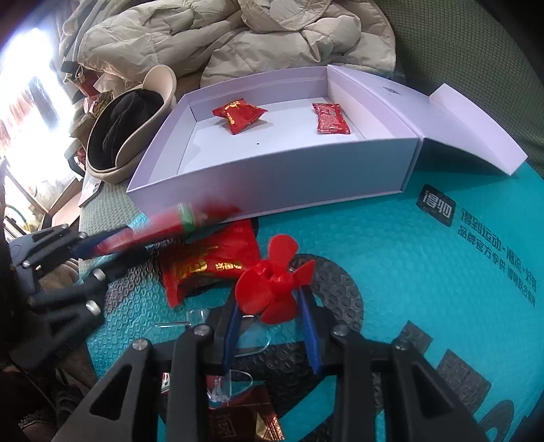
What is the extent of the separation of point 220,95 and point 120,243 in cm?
26.1

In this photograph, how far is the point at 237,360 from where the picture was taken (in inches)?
4.45

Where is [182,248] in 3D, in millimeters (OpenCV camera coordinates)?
(-66, 9, 148)

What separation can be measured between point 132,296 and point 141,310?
1.9 cm

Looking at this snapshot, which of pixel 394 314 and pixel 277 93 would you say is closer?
pixel 394 314

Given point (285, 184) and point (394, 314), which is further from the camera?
point (285, 184)

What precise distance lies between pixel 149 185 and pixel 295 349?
0.143 meters

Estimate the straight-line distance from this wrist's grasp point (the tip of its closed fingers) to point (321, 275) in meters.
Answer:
0.035

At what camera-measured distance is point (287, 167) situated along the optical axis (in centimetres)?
12.5

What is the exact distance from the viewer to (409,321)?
102 mm

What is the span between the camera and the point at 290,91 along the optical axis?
26.1 cm

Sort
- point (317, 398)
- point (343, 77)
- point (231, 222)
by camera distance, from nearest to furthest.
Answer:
point (317, 398) < point (231, 222) < point (343, 77)

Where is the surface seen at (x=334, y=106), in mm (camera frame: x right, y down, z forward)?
(87, -172, 230)

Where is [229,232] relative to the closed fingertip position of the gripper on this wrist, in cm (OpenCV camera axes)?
(-3.1, -3.9, 2.5)

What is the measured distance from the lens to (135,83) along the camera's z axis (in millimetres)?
348

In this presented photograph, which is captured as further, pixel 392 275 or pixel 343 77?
pixel 343 77

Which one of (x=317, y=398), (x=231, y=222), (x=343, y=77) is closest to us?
(x=317, y=398)

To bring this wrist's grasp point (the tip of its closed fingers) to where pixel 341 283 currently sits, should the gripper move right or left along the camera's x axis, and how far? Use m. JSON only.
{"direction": "right", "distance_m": 0.045}

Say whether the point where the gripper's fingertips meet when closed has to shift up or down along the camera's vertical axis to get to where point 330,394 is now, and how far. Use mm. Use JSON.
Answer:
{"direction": "down", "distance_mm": 56}

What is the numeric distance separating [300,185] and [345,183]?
3.4 centimetres

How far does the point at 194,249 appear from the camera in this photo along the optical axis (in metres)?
0.142

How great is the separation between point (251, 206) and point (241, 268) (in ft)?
0.158

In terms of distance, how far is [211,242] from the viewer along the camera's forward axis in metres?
0.147

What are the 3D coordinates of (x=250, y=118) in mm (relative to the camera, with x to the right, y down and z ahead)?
(-26, -153, 239)

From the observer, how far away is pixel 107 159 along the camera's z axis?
0.271m

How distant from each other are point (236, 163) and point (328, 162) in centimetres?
5.7

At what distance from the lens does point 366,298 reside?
118 mm
